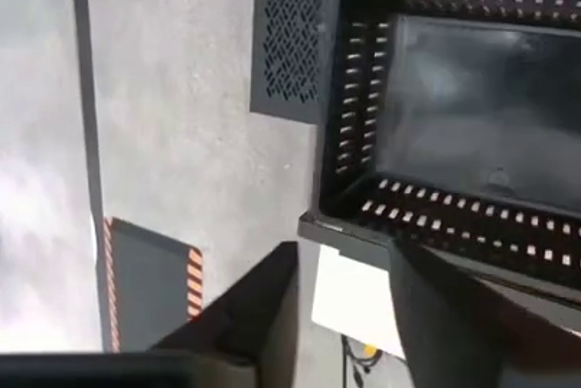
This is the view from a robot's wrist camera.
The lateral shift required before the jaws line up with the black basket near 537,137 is 10.6 centimeters to the right.
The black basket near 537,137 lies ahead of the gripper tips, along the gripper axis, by 12.6 centimeters.
